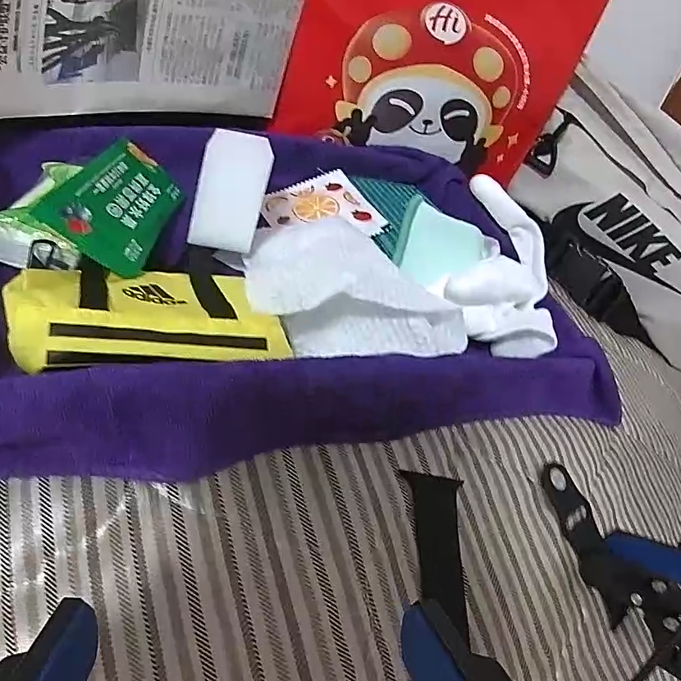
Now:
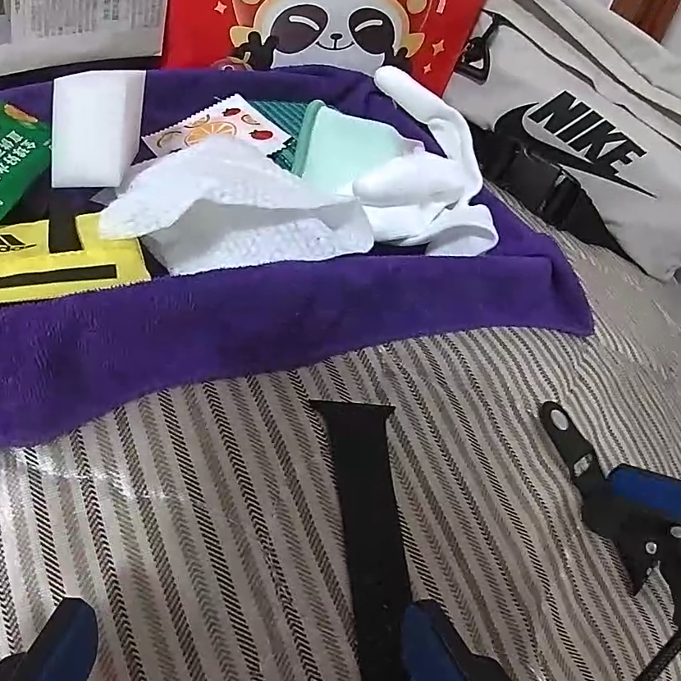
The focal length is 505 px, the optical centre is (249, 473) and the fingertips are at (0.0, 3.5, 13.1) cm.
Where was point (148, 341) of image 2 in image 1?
[290, 409]
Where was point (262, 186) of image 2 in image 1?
[388, 287]
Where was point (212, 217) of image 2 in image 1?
[342, 306]
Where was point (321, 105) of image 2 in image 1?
[419, 200]
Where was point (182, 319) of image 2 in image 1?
[317, 394]
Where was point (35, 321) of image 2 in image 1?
[204, 380]
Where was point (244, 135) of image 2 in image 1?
[347, 214]
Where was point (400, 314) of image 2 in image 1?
[475, 403]
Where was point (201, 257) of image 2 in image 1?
[320, 333]
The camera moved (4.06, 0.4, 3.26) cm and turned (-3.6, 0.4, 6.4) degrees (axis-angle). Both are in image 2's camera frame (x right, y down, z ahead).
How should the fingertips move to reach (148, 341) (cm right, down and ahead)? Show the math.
Same point in image 1: (290, 409)
Lens distortion: small
Corrected for the turn = (290, 409) rotated by (3.6, -0.4, -6.4) degrees = (278, 373)
Parallax in x = 278 − 148 = 130 px
Pixels from centre = 278 − 249 = 29 px
Depth = (focal length × move right − pixels from centre × move ahead) / parallax = (505 × 4.06 − 29 × 3.26) / 130 = (2050.3 − 94.54) / 130 = 1955.76 / 130 = 15.0 cm
Right of the camera ≈ -3.2 cm
Down from the camera ≈ -4.1 cm
From the fingertips = (right, down, depth) − fingertips = (-3.2, -4.1, 15.0) − (0.0, 3.5, 13.1) = (-3.2, -7.6, 1.9) cm
Is that point where the fingertips would close? no
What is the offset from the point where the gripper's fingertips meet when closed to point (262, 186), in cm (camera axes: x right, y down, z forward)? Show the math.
Same point in image 1: (388, 287)
Lens distortion: too large to triangulate
Estimated depth ≈ 15.4 cm
Right of the camera ≈ 0.5 cm
Down from the camera ≈ -9.9 cm
From the fingertips = (right, down, depth) − fingertips = (0.5, -9.9, 15.4) − (0.0, 3.5, 13.1) = (0.5, -13.4, 2.3) cm
Is that point where the fingertips would close? no
